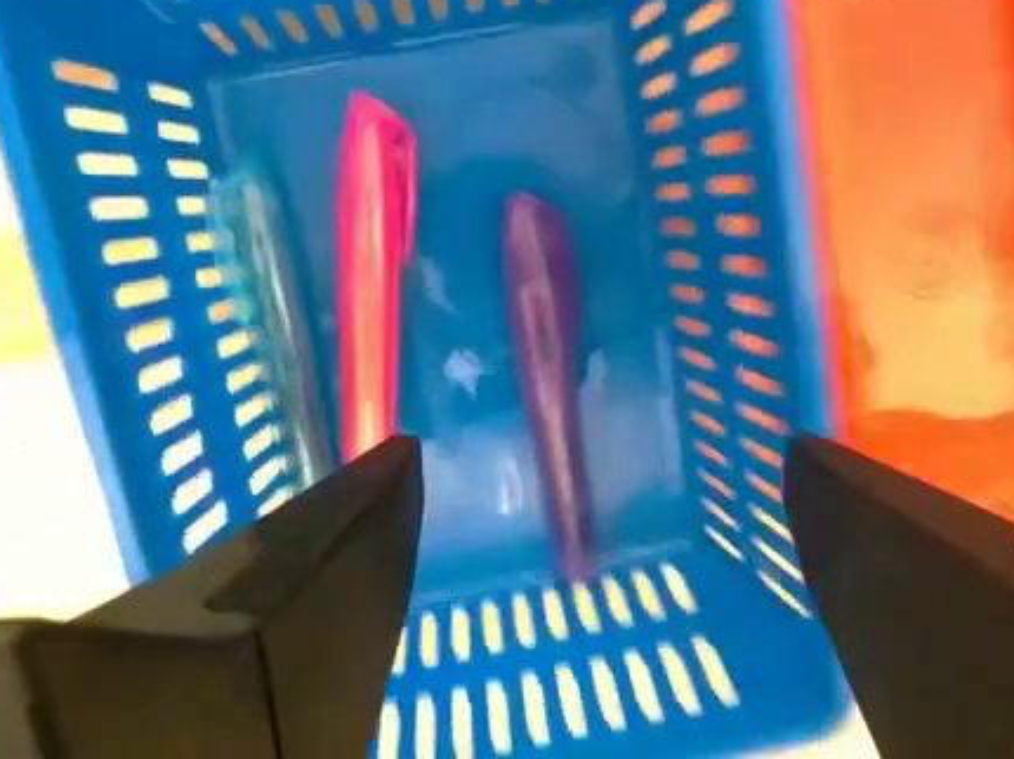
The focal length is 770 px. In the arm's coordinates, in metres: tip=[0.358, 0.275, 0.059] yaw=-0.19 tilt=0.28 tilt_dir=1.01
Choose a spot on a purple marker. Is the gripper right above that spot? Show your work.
Purple marker: at (543, 288)
Where the gripper would land: (560, 403)
Gap right in the image ≈ -0.004 m
Gap up in the image ≈ 0.025 m
Image right, in the arm's axes = (cos(yaw), sin(yaw)) = (cos(-0.19), sin(-0.19)) = (0.982, -0.189)
Image up, in the arm's axes = (-sin(yaw), cos(yaw)) = (0.189, 0.982)
Move = gap right · image right + gap up · image up = -0.004 · (0.982, -0.189) + 0.025 · (0.189, 0.982) = (0.001, 0.025) m
Goal = tip + move = (0.358, 0.275) + (0.001, 0.025) = (0.359, 0.300) m
Length of the move = √(0.001² + 0.025²) = 0.025 m
Lined up (within 0.02 m)? 0.025 ≥ 0.02, so no
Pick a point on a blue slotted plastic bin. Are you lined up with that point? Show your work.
Blue slotted plastic bin: at (564, 36)
Where the gripper would land: (560, 403)
Gap right in the image ≈ 0.001 m
Gap up in the image ≈ 0.078 m
Image right, in the arm's axes = (cos(yaw), sin(yaw)) = (cos(-0.19), sin(-0.19)) = (0.982, -0.189)
Image up, in the arm's axes = (-sin(yaw), cos(yaw)) = (0.189, 0.982)
Move = gap right · image right + gap up · image up = 0.001 · (0.982, -0.189) + 0.078 · (0.189, 0.982) = (0.016, 0.076) m
Goal = tip + move = (0.358, 0.275) + (0.016, 0.076) = (0.374, 0.351) m
Length of the move = √(0.016² + 0.076²) = 0.078 m
Lined up (within 0.02 m)? 0.078 ≥ 0.02, so no
